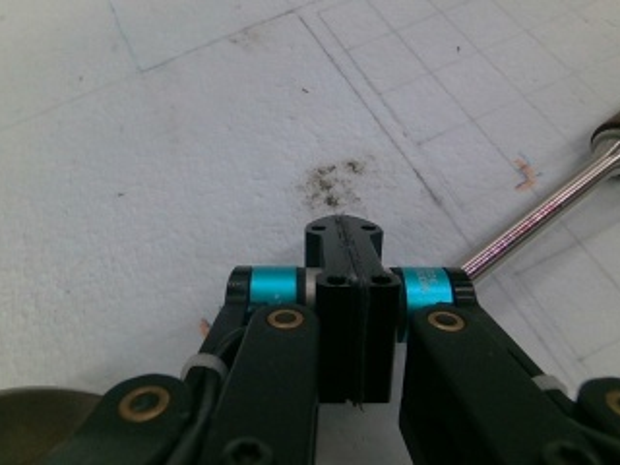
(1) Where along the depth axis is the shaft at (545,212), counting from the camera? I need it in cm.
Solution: 11.6 cm
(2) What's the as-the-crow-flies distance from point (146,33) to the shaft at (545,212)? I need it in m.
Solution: 0.154 m
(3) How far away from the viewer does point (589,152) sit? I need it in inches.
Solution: 4.9 in
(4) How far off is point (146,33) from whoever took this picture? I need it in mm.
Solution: 162 mm
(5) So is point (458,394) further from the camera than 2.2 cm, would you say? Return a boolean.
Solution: true
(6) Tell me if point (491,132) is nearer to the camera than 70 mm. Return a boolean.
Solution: false
